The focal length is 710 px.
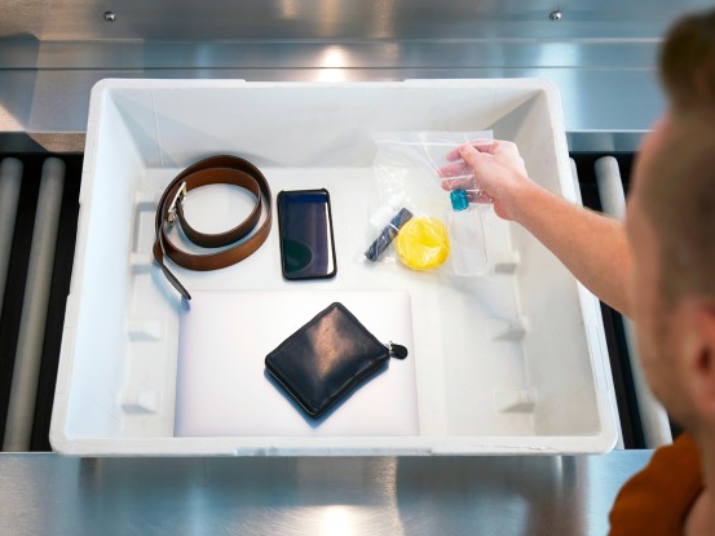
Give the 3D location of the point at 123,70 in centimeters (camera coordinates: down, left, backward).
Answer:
(-30, 35, -106)

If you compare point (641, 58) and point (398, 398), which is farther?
point (641, 58)

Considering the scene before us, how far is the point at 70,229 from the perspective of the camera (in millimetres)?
1073

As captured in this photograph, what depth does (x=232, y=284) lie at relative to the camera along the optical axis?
0.96 meters

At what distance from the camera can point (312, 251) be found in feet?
3.19

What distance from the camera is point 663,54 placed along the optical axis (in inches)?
14.2

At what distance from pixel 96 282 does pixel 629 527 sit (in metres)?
0.61

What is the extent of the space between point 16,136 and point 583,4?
0.85 metres

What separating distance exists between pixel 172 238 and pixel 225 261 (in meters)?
0.08

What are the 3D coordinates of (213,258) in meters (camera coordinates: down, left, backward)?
(-0.01, 0.19, -0.94)

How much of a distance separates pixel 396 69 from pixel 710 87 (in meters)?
0.78

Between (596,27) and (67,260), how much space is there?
868 mm

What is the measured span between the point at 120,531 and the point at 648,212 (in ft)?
2.13

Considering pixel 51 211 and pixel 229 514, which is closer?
pixel 229 514

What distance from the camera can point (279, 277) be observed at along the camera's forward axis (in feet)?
3.17

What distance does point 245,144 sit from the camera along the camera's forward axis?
39.5 inches

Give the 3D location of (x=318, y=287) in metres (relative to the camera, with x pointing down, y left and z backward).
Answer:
(0.03, 0.05, -0.96)

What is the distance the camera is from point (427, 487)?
793 mm

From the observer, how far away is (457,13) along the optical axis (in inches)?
41.2

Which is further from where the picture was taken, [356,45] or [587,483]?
[356,45]

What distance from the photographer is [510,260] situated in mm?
962
